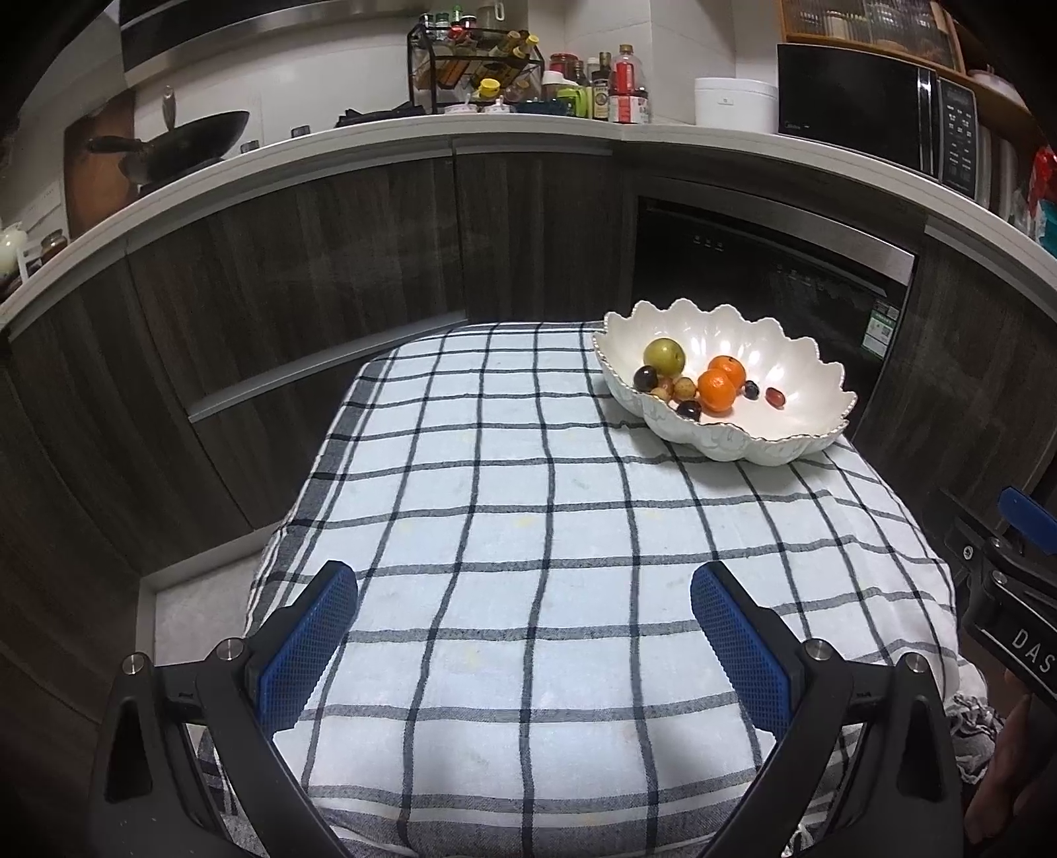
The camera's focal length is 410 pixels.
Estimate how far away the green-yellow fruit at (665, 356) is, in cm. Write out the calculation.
Physical span ≈ 4.6 cm
Edge pixels: (648, 344), (683, 368)
Span in the image = √((683 - 648)² + (368 - 344)²) = 42 px
Depth = focal length · physical span / span in the image = 410 · 4.6 / 42 = 44.9 cm
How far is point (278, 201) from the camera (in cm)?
46.4
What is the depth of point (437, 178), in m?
0.578
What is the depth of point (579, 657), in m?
0.216
